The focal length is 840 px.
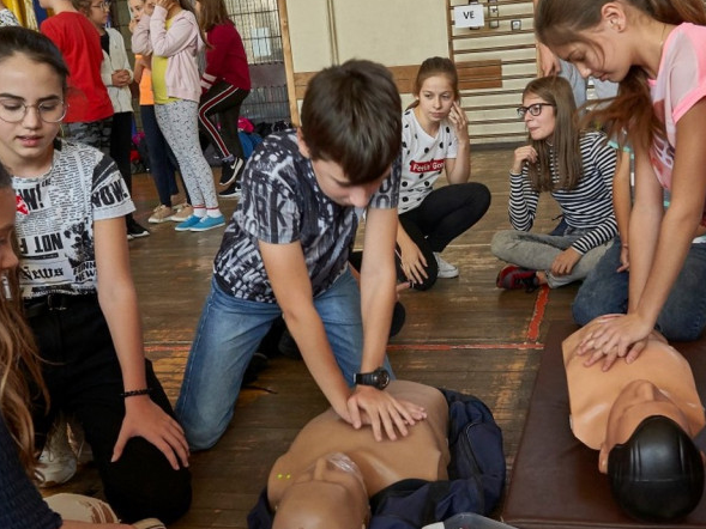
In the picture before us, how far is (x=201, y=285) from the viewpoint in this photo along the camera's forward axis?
4.06 m

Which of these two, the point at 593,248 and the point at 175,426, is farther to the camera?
the point at 593,248

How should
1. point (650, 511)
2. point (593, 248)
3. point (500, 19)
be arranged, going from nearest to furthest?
point (650, 511)
point (593, 248)
point (500, 19)

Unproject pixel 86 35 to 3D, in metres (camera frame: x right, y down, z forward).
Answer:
(-1.38, -1.20, 4.63)

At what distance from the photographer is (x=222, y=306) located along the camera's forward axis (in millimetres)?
2373

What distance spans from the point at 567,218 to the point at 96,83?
2.70 m

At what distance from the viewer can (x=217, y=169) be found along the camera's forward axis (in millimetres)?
8736

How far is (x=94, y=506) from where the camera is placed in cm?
173

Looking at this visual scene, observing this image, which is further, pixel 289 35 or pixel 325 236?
pixel 289 35

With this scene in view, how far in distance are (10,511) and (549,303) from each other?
260cm

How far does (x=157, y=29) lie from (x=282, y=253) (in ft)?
11.8

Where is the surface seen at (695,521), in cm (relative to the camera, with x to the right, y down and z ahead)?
(67, 50, 156)

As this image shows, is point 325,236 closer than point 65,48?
Yes

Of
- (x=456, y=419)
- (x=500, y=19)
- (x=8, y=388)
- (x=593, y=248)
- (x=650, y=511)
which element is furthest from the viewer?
(x=500, y=19)

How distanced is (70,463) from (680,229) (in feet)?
5.36

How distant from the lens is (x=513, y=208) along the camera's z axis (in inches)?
142

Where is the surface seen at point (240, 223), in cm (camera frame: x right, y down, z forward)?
(-29, -11, 223)

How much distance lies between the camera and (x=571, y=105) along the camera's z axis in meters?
3.31

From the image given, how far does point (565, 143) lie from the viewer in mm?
3331

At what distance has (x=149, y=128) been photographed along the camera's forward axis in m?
5.77

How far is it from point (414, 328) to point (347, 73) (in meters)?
1.53

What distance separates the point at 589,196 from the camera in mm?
3439

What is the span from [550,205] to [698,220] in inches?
136
